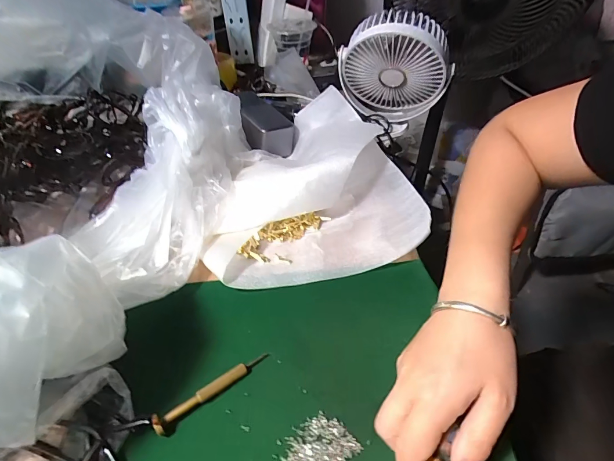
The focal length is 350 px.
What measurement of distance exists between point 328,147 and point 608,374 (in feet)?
1.152

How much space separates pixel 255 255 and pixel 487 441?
0.845ft

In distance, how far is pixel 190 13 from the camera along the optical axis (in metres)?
0.595

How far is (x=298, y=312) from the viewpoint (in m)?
0.329

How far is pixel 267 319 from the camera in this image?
0.324 metres

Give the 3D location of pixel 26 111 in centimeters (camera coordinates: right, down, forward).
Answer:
(-41.3, -17.5, 51.9)

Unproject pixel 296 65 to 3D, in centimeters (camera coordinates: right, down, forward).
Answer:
(-1.8, -27.3, 58.3)

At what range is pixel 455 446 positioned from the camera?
20.7 centimetres

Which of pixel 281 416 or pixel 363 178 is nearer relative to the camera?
pixel 281 416

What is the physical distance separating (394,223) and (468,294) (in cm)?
15.0

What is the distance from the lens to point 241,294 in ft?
1.120

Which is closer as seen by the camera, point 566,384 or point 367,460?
point 367,460

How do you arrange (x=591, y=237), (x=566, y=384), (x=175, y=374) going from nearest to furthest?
1. (x=175, y=374)
2. (x=566, y=384)
3. (x=591, y=237)

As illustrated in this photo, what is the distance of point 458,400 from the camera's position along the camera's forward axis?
0.675 ft

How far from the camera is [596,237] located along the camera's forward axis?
1.025m

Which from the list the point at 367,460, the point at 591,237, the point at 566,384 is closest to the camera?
the point at 367,460

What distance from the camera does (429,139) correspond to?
3.891 ft

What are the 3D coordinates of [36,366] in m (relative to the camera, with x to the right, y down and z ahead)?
(-0.155, 0.078, 0.202)

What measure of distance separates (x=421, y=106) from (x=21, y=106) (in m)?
0.596

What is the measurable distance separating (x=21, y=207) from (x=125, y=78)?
0.823 ft

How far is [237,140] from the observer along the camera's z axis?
463 mm

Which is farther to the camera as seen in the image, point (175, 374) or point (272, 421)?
point (175, 374)

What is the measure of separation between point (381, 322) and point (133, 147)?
1.404ft
